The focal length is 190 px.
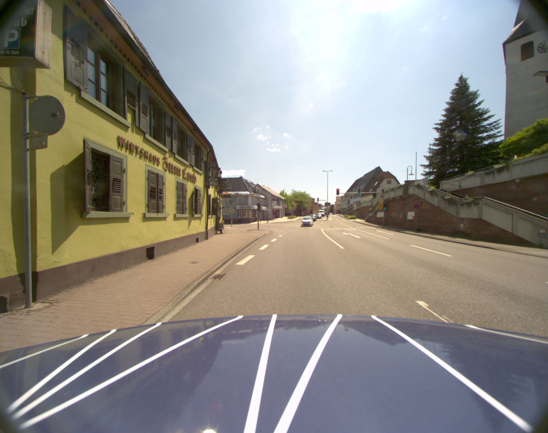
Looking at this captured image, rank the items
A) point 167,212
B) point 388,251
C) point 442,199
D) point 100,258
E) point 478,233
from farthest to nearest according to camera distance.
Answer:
point 442,199 > point 478,233 > point 388,251 > point 167,212 > point 100,258

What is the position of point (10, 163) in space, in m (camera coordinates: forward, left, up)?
(2.97, 4.08, 0.85)

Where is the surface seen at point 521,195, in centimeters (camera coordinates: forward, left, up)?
(1294, -1661, 156)

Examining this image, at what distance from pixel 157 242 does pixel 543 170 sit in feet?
68.2

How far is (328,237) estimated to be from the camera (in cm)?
1552

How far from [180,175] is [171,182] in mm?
906

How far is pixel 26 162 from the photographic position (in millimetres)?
3053

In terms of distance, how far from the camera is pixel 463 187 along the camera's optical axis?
705 inches

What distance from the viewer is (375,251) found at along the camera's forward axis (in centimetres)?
920

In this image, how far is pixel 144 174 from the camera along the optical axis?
19.7 feet

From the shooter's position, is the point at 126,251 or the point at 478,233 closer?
the point at 126,251

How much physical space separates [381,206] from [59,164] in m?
33.9

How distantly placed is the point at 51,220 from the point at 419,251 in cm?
1222

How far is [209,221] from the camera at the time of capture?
45.4 feet

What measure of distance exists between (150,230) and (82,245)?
7.51ft

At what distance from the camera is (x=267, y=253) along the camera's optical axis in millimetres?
8990

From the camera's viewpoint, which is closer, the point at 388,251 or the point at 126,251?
the point at 126,251

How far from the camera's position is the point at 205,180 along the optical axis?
1159 centimetres

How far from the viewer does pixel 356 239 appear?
13940 mm

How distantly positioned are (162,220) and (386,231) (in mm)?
22563

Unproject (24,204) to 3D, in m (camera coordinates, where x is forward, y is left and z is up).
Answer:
(3.03, 3.94, 0.22)

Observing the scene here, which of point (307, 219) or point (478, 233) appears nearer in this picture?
point (478, 233)

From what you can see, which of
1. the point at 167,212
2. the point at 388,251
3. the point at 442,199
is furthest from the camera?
the point at 442,199
